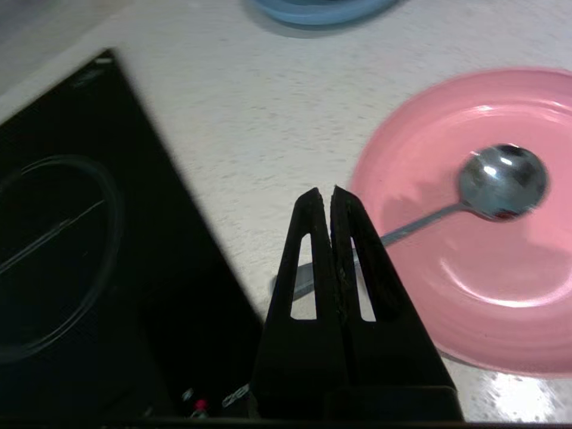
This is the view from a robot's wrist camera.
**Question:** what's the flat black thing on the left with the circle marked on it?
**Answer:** a cooktop

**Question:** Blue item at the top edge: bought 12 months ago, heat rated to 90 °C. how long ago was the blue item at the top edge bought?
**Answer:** 12 months ago

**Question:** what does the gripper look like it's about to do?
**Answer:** pick up the spoon

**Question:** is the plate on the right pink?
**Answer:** Yes, the plate on the right is pink.

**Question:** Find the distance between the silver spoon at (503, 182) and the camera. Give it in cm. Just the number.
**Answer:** 22.6

